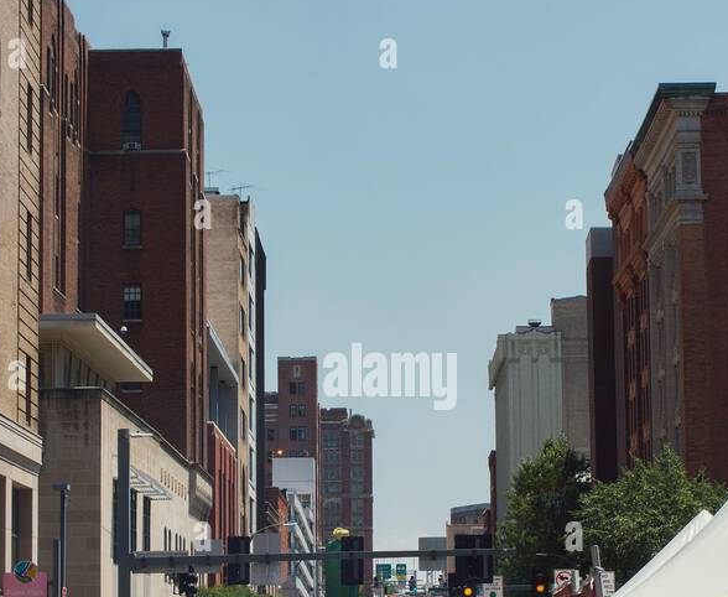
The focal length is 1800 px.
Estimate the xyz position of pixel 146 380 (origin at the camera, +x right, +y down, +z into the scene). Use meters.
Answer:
(-9.53, 3.62, 79.16)

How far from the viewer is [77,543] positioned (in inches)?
2424

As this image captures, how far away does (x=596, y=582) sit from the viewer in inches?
511

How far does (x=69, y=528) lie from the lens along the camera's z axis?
202 ft

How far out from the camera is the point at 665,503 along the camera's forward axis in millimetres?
68632

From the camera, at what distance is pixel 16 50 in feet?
151

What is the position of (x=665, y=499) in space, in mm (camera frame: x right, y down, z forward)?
(11585, 7717, 68704)

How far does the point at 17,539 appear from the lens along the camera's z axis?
47.1m

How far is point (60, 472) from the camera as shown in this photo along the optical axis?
61633mm

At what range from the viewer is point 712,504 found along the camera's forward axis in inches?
2730

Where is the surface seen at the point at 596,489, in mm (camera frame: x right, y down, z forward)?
(9766, 8035, 75288)

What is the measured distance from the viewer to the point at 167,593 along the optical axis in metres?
78.0
